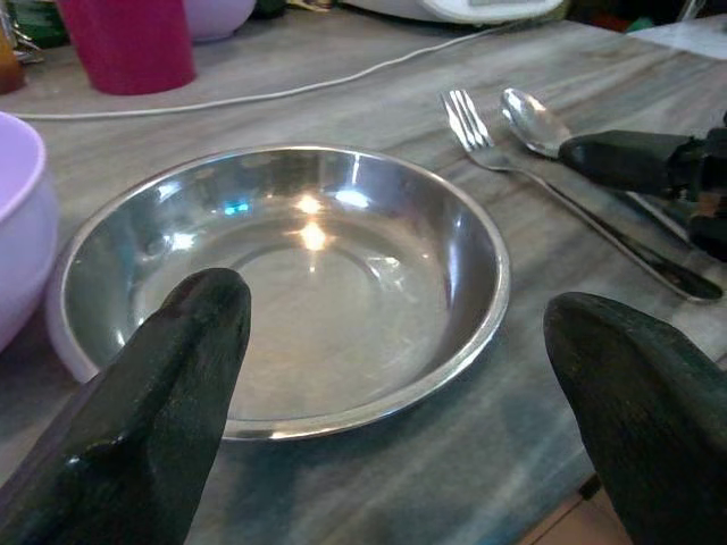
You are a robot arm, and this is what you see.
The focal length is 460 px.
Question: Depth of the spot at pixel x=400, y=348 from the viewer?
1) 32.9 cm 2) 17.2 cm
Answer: 2

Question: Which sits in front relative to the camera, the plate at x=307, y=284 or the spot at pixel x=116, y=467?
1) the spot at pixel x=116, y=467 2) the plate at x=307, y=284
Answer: 1

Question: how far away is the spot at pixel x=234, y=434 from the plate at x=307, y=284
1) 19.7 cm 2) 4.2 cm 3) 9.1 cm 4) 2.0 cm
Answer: 3

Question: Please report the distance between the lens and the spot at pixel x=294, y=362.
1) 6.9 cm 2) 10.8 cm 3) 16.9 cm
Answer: 3

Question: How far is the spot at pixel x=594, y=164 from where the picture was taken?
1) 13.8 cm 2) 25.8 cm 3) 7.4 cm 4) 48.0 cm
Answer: 2

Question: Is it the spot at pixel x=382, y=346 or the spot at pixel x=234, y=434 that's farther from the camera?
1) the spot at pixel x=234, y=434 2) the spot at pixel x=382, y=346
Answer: 2

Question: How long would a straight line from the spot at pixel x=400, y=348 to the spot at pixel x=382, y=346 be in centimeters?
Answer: 0.7 cm

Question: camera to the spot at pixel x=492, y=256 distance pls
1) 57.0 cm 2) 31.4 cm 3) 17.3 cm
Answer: 3

